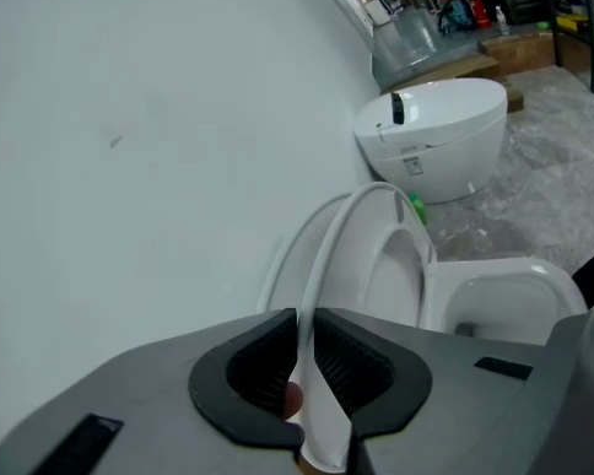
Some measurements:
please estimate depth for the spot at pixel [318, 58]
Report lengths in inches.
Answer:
25.3
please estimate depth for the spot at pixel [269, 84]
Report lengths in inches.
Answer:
16.7
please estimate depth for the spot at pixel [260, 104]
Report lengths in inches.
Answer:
15.9
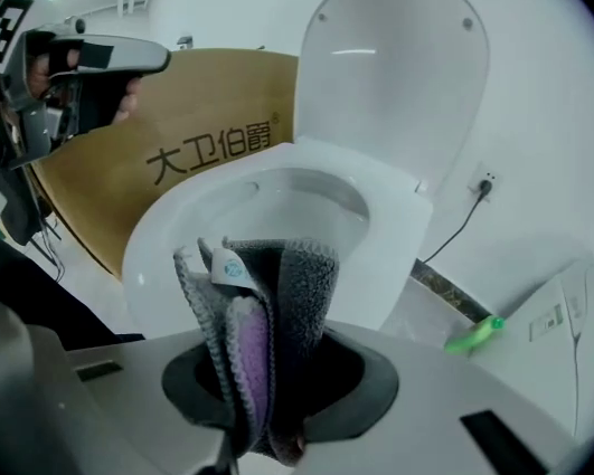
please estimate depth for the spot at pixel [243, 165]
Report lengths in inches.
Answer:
12.7
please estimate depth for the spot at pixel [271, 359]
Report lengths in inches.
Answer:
2.8
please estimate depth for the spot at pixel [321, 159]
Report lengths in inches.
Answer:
12.6
